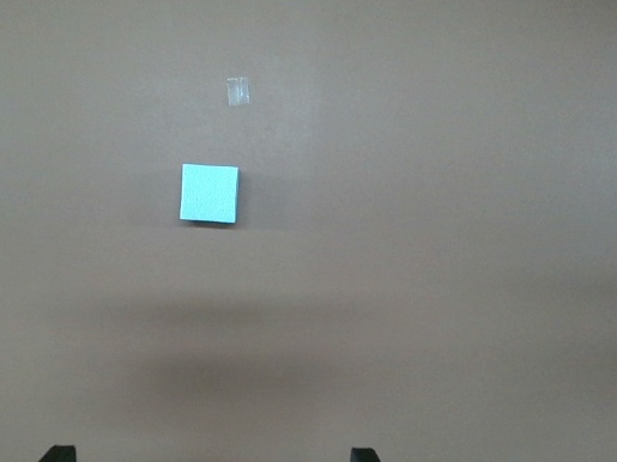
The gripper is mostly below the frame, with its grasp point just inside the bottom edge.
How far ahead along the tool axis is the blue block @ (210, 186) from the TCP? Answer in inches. 14.2
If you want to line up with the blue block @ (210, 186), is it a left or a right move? left
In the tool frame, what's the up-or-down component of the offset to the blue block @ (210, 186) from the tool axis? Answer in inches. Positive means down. -5.4
